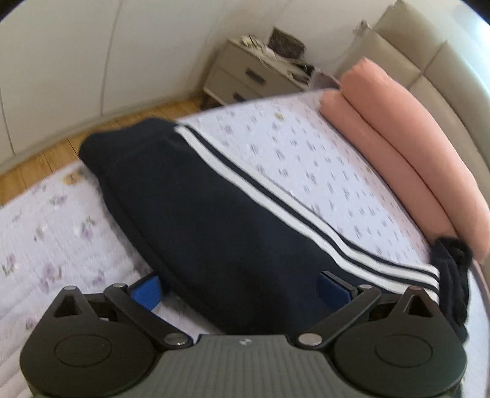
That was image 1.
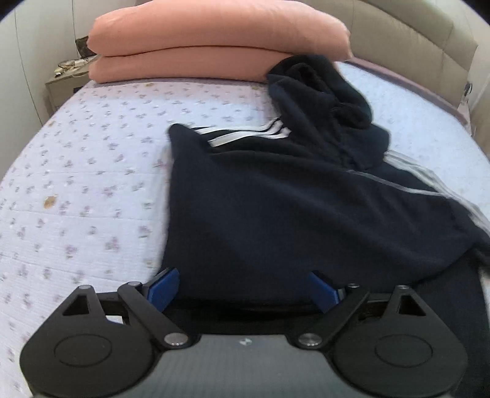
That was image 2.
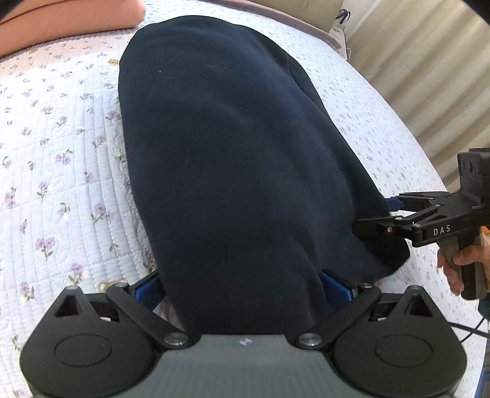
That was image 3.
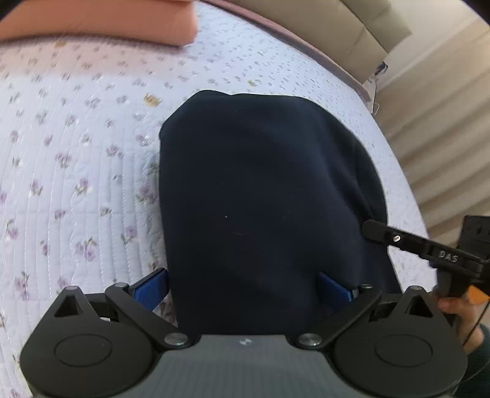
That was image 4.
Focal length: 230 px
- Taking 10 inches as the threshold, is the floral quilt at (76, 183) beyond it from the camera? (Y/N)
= N
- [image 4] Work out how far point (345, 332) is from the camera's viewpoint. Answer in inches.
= 2.4
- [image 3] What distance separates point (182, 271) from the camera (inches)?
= 4.0
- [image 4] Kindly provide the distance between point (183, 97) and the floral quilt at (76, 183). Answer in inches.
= 6.8
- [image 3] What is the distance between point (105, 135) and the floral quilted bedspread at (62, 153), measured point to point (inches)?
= 1.8
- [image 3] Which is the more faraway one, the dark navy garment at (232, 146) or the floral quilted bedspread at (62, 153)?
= floral quilted bedspread
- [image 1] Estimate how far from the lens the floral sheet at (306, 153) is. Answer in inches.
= 14.2
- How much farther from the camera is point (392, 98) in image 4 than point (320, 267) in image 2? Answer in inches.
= 45.0
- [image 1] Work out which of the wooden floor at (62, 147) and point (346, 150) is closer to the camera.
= point (346, 150)
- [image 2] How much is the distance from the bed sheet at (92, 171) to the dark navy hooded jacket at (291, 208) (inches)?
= 9.9
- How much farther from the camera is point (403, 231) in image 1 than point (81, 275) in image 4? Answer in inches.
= 11.6
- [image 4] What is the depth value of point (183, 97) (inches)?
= 10.0
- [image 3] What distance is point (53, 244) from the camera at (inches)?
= 4.6
